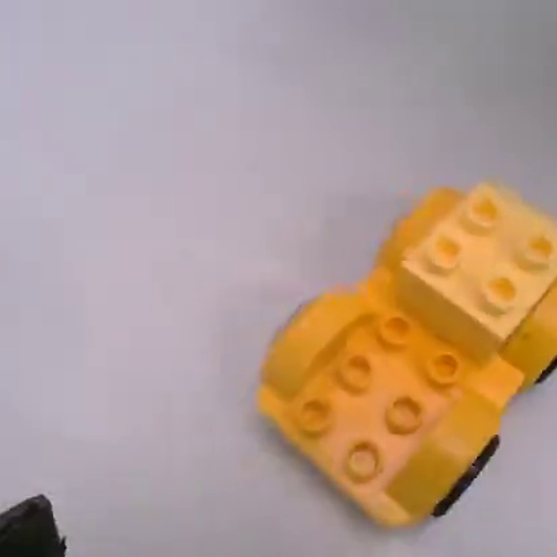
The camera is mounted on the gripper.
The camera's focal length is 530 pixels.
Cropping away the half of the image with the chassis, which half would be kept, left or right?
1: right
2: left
2: left

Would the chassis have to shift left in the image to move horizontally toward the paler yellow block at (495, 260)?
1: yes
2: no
2: no

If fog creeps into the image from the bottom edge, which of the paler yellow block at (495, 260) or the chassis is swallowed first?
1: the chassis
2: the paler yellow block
1: the chassis

